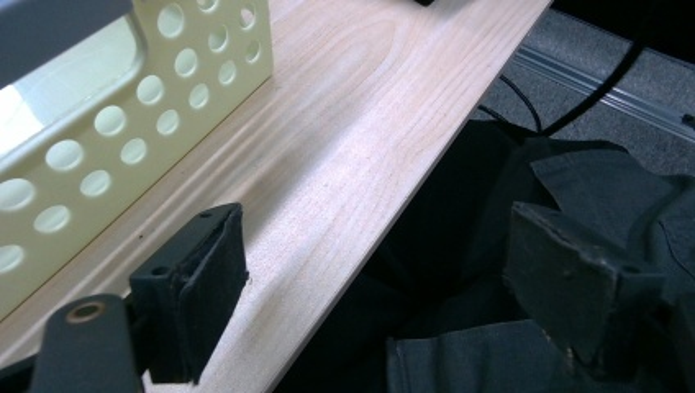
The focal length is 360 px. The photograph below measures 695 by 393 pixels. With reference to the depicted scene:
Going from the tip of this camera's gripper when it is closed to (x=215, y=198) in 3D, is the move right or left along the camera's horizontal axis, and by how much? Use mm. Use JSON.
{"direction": "left", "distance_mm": 60}

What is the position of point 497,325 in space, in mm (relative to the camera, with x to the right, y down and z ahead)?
(83, 71, 197)

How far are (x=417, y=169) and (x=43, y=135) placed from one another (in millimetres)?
120

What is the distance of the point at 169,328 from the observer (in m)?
0.06

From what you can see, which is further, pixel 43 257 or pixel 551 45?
pixel 551 45

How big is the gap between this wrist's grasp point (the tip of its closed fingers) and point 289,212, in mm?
38

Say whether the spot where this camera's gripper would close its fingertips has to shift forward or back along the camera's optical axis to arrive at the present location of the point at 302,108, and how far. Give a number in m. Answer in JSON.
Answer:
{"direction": "forward", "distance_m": 0.046}

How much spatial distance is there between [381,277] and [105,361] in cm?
23.9

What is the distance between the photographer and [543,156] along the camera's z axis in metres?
0.27

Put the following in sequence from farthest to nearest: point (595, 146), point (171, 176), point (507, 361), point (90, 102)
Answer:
point (595, 146)
point (507, 361)
point (171, 176)
point (90, 102)

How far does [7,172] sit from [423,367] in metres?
0.20

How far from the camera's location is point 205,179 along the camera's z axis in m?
0.14

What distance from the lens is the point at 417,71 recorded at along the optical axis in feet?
0.58

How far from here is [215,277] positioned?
0.08 m

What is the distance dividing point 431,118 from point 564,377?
153mm

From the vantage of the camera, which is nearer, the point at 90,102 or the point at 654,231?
the point at 90,102

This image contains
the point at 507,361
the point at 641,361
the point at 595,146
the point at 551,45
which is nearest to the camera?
the point at 641,361

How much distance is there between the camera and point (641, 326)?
6.0cm

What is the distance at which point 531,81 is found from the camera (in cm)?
121.8

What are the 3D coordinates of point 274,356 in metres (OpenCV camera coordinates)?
(-0.023, 0.050, 0.110)

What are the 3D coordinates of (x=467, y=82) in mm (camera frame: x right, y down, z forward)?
(59, -56, 173)

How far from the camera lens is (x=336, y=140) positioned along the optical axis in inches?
5.99

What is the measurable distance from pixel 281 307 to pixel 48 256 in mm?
74

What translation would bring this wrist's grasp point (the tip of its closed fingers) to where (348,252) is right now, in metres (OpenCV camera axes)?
(-0.009, 0.013, 0.015)

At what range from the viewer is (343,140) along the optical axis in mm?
152

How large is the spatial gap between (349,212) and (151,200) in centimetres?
7.5

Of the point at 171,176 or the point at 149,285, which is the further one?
the point at 171,176
